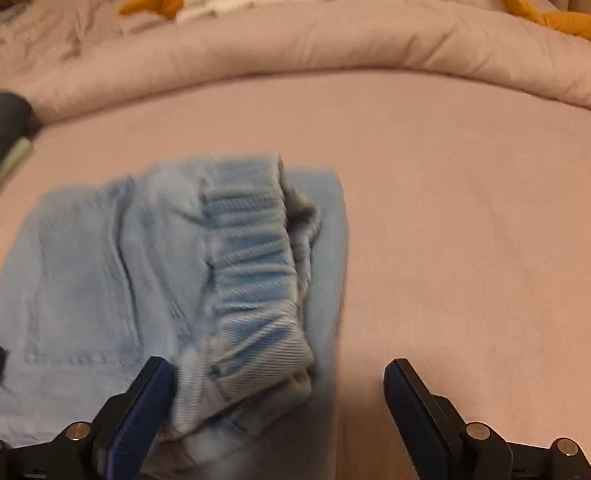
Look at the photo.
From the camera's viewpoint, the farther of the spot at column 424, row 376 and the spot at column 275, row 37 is the spot at column 275, row 37.
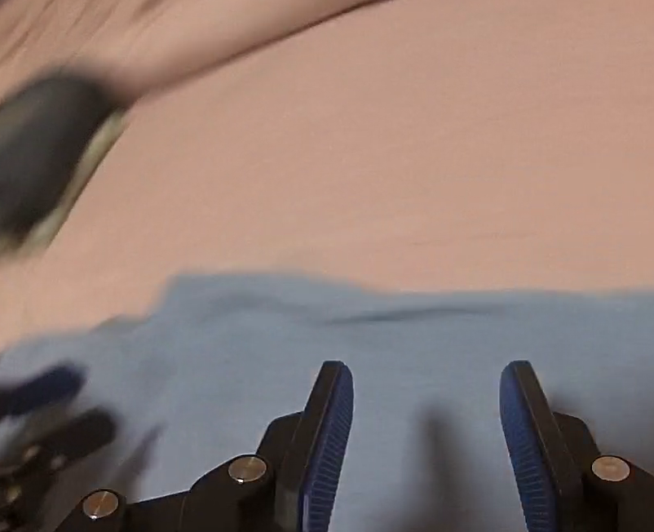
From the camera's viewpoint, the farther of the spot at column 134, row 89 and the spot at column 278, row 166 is the spot at column 134, row 89.
